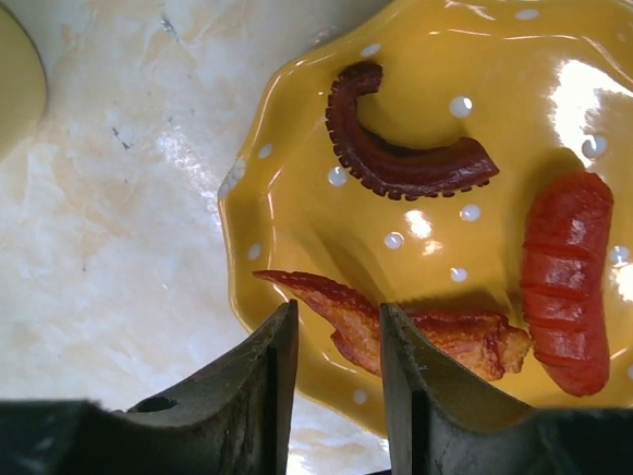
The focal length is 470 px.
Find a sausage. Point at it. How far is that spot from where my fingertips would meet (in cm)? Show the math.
Where the fingertips would meet: pixel (338, 310), depth ≈ 14.9 cm
Sausage: pixel (565, 280), depth ≈ 15.9 cm
Ahead = object depth - fingertip depth = 15.9 - 14.9 = 1.0 cm
Right of the fingertips ≈ 7.7 cm
Down from the fingertips ≈ -0.8 cm
Straight-line distance = √(ahead² + right² + down²) = √(1.0² + 7.7² + (-0.8)²) = 7.8 cm
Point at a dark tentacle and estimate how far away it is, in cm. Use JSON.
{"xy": [401, 160], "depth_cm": 15.9}
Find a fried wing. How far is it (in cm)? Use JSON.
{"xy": [455, 340], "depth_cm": 18.4}
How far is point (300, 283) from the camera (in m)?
0.18
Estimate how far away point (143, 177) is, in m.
0.20
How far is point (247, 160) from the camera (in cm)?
16.5
